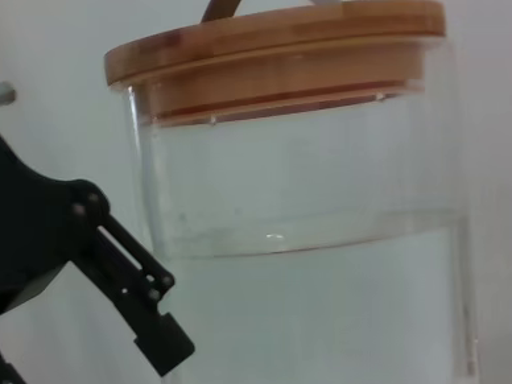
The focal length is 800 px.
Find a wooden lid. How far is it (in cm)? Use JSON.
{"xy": [298, 29], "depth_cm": 30.1}
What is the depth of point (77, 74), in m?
0.87
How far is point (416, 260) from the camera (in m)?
0.34
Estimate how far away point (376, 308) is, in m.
0.33
